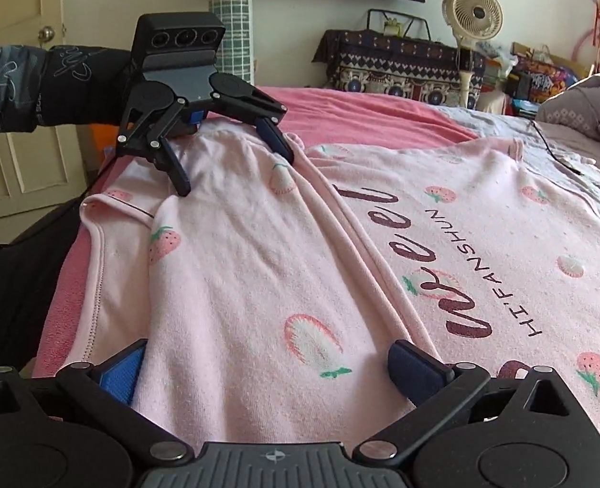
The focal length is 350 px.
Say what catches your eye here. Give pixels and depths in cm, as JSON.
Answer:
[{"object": "pink strawberry-print shirt", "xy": [482, 227], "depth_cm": 26.1}, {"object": "cluttered cabinet", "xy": [401, 65], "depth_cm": 138.6}, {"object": "door", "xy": [22, 6], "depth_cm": 85.0}]

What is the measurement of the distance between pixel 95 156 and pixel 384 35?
1396 mm

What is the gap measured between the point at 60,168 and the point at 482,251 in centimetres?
171.8

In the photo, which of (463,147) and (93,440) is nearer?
(93,440)

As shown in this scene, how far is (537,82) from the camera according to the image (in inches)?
58.66

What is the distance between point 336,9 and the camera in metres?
1.410

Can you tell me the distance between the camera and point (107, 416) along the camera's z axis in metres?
0.062

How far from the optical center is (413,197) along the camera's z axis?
293 millimetres

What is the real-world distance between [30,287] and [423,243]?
43.3 centimetres

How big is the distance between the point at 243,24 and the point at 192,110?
1079 millimetres

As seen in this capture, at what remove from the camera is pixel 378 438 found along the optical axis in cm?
6.0

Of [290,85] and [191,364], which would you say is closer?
[191,364]

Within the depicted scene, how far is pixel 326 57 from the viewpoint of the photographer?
1.447 meters

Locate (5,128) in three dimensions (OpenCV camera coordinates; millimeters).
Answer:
(-353, -147, 309)

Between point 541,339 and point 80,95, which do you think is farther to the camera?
point 80,95

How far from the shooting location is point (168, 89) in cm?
29.8

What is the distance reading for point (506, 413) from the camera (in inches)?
2.47

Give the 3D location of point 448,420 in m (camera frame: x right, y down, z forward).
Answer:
(0.033, 0.037, 0.066)
